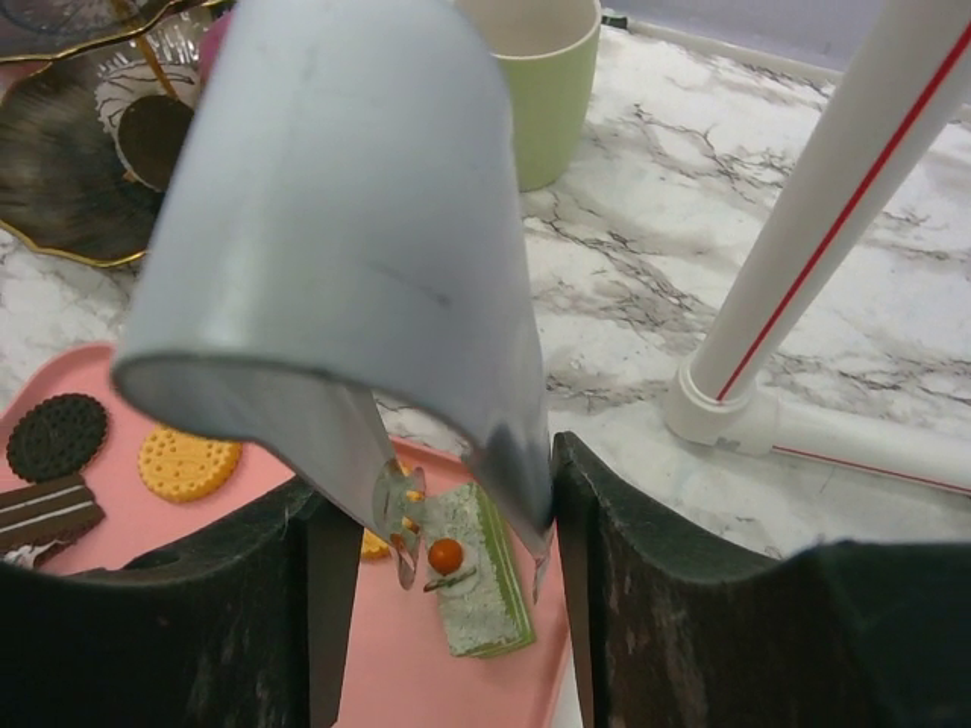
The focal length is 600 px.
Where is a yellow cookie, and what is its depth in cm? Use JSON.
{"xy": [184, 466], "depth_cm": 29.0}
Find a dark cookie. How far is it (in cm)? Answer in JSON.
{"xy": [58, 436], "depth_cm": 30.4}
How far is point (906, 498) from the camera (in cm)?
28.1
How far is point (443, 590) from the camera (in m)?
0.228
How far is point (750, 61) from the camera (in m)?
0.445
